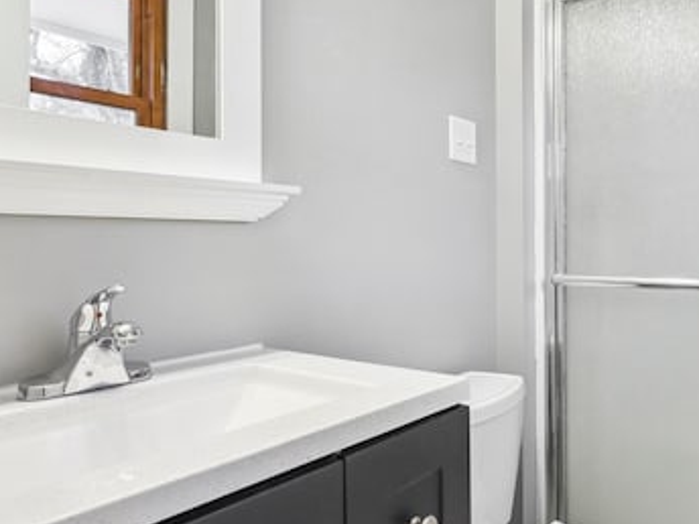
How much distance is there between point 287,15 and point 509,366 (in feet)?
3.60

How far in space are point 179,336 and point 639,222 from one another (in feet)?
3.93

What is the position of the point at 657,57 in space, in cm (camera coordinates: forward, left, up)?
(152, -83, 55)

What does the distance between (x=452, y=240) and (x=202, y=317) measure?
28.8 inches

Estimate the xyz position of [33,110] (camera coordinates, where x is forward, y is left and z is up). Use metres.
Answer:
(0.87, 0.39, 0.19)

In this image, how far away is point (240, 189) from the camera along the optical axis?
101 cm

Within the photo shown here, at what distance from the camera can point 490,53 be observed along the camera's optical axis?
171cm

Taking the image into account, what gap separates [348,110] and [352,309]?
409 mm

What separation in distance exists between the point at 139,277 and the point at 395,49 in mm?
767

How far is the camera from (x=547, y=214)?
1.72 metres

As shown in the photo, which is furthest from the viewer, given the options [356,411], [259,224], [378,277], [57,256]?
[378,277]

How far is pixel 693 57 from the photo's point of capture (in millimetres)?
1452

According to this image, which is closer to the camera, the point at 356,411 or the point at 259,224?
the point at 356,411

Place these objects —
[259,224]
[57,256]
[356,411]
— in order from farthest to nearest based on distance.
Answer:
[259,224], [57,256], [356,411]

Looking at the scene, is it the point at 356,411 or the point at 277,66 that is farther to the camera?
the point at 277,66

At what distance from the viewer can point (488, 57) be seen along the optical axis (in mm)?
1705

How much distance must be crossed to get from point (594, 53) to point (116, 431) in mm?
1506

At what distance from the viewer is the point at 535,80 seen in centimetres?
171

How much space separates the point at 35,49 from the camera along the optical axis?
88 cm

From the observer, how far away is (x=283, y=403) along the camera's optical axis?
879 mm

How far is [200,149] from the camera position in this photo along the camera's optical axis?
102 cm

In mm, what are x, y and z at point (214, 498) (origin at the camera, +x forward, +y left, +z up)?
(540, 105, -193)

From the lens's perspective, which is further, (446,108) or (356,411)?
(446,108)
